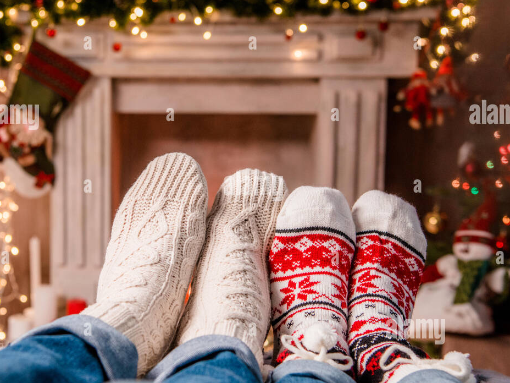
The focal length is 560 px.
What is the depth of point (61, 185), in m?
1.549
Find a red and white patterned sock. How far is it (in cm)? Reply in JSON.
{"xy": [384, 291], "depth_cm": 71.9}
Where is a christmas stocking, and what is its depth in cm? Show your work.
Location: (32, 120)
Edges: (16, 190), (53, 52)
Apparent size = sqrt((53 - 16)**2 + (190 - 52)**2) = 143 px
Real size ~ 36.9 cm
Depth = focal length * real size / apparent size = 560 * 36.9 / 143 = 144.5 cm
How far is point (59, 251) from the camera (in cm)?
157.4
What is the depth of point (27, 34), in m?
1.485
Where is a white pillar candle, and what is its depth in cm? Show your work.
Location: (34, 263)
Edges: (31, 295), (34, 236)
Apparent size = sqrt((34 - 31)**2 + (295 - 236)**2) = 59 px
Real size ~ 15.1 cm
Depth = focal length * real size / apparent size = 560 * 15.1 / 59 = 143.3 cm
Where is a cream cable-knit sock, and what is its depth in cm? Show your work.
Location: (153, 256)
Edges: (138, 373), (178, 153)
Apparent size = sqrt((178 - 138)**2 + (373 - 153)**2) = 224 px
Real size ~ 27.8 cm
Depth = focal length * real size / apparent size = 560 * 27.8 / 224 = 69.5 cm
